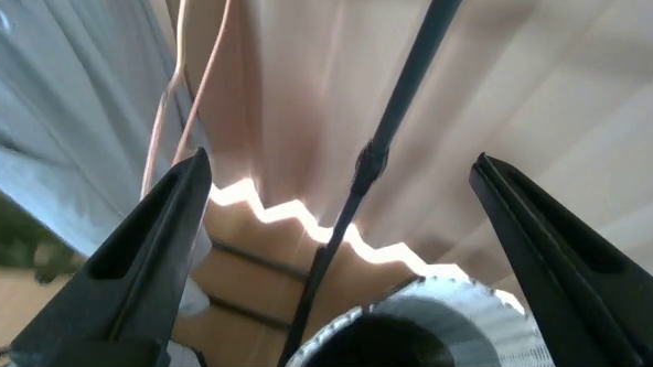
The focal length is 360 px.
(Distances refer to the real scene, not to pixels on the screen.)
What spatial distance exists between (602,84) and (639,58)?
0.166 feet

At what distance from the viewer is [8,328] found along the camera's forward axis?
0.920 meters

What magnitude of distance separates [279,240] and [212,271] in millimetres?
212

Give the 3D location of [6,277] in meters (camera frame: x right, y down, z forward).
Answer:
(-0.879, 0.258, 0.965)

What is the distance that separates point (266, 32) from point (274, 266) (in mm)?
692

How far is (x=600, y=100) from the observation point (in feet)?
1.790

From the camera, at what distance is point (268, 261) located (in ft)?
3.481

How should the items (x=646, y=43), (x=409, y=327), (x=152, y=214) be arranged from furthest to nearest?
(x=409, y=327), (x=646, y=43), (x=152, y=214)

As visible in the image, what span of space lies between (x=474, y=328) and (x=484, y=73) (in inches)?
21.40

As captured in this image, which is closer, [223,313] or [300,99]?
[300,99]

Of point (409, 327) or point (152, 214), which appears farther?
point (409, 327)

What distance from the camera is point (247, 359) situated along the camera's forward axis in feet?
3.117

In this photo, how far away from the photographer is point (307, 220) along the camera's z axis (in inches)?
44.26

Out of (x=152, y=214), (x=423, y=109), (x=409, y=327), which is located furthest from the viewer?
(x=409, y=327)

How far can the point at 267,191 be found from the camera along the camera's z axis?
106.2cm

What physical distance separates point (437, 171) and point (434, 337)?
16.99 inches

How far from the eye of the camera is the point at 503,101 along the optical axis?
1.923 feet

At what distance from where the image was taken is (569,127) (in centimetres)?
60.4

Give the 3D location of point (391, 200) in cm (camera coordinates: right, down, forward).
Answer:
(16.8, 4.3, 94.0)

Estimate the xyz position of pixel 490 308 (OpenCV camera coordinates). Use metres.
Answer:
(0.320, 0.244, 0.711)

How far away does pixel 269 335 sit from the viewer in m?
0.982

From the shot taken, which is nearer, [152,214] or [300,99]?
[152,214]

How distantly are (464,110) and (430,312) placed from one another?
0.478 meters
